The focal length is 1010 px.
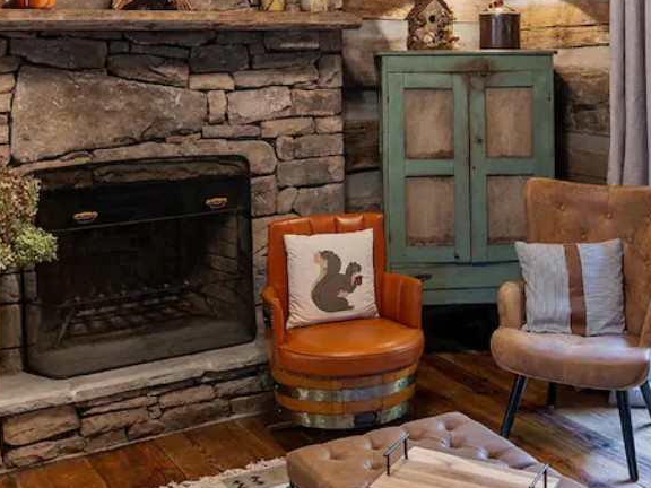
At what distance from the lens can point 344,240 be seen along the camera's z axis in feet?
13.6

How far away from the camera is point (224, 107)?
14.3 ft

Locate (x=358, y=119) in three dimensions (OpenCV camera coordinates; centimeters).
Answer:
(17, -62, 496)

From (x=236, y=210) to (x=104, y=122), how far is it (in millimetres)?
677

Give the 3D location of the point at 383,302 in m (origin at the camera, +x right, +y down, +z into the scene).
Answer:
(0.24, 0.23, 4.21)

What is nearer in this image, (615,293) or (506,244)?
(615,293)

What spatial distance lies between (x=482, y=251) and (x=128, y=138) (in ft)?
5.65

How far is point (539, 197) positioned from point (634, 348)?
0.81m

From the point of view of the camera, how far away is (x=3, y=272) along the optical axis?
12.6ft

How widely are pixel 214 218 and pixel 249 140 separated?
37cm

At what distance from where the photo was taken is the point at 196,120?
431 centimetres

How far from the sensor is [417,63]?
4619 mm

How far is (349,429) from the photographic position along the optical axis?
13.3 ft

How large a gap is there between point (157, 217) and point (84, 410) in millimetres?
797

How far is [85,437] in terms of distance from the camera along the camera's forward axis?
402 centimetres

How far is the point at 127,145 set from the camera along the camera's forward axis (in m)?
4.19

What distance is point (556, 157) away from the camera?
4999 millimetres

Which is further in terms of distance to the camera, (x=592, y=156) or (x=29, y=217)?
(x=592, y=156)

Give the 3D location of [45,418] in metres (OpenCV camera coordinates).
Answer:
(-1.03, 0.63, 3.93)

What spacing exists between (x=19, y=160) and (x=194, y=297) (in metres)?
0.94
